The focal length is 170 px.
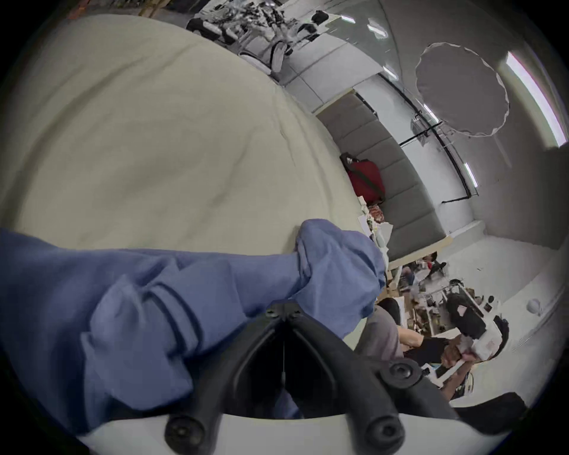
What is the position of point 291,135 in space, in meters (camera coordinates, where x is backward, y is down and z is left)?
(-0.387, -0.236, -0.016)

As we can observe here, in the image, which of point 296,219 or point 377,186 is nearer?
point 296,219

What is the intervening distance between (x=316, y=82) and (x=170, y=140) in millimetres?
3215

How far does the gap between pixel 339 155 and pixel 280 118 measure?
595 millimetres

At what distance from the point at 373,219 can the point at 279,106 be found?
0.607 metres

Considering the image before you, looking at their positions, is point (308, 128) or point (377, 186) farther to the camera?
point (377, 186)

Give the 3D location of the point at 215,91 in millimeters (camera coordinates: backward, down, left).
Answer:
(-213, -238, 120)

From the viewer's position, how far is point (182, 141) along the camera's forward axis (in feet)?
0.425

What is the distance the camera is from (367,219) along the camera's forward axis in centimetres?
67.8

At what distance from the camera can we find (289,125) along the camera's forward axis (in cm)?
43.0

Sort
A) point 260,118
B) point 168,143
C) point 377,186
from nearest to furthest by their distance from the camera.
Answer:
1. point 168,143
2. point 260,118
3. point 377,186

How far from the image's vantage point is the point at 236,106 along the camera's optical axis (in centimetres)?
24.0

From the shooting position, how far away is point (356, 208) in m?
0.602

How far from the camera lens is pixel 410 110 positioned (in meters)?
4.204

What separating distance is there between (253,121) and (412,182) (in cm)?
86.6

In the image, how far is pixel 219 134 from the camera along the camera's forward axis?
17.7 centimetres

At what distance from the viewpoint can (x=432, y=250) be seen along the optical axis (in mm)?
648

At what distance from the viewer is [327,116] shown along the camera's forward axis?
3.308 feet

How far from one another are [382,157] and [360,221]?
52.4 centimetres

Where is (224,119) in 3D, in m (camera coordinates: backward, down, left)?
(-0.199, -0.155, 0.086)

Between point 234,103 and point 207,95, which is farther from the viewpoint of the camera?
point 234,103

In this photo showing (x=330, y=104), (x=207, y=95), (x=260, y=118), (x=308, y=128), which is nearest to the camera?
(x=207, y=95)

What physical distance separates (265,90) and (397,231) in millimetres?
885
